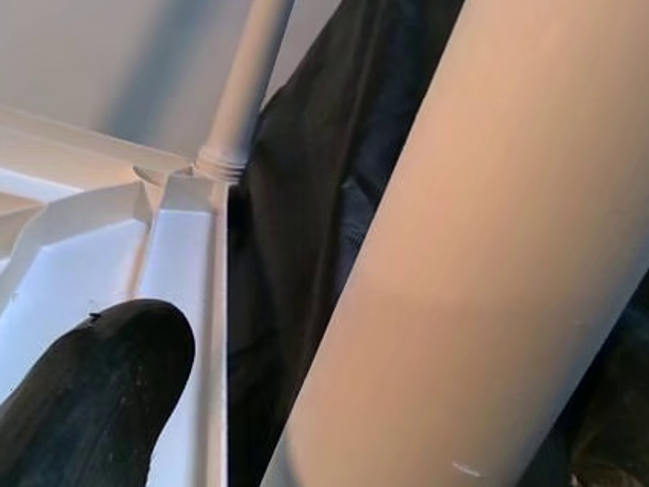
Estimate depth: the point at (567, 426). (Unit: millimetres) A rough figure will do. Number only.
82

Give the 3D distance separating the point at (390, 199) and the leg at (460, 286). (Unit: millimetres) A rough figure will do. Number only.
17

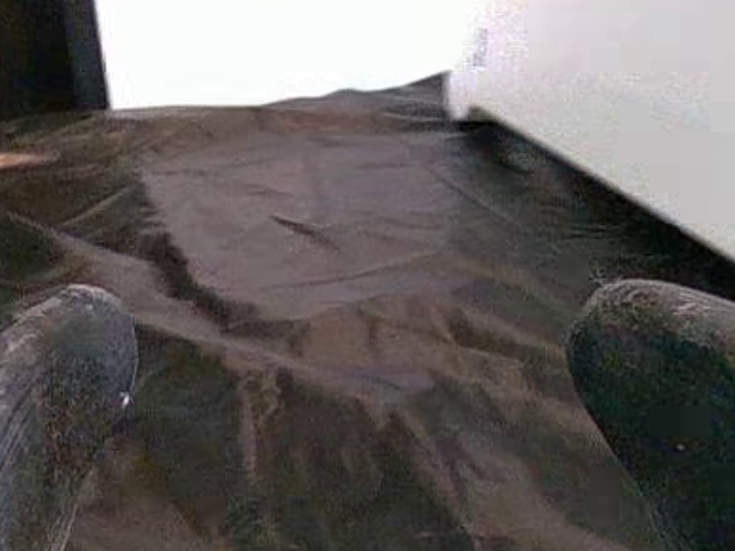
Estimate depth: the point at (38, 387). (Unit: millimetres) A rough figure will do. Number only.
72

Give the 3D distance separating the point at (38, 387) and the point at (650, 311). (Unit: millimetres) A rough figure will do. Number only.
66

